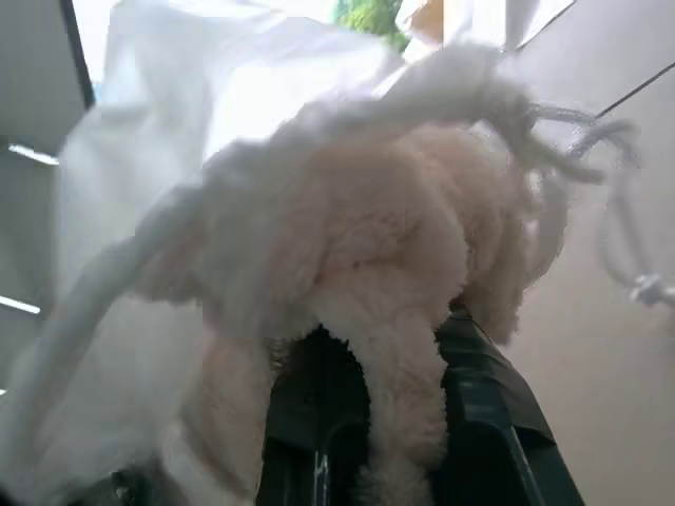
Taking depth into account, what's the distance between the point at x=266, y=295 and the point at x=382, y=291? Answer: approx. 1.9 cm
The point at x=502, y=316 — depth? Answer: approx. 8.8 cm
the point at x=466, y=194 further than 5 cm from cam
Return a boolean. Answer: true
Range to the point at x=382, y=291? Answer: approx. 6.0 cm
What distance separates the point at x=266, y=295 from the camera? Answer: approx. 6.6 cm
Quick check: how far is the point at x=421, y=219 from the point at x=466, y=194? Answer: approx. 1.5 cm
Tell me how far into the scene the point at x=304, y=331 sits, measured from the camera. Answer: approx. 6.6 cm
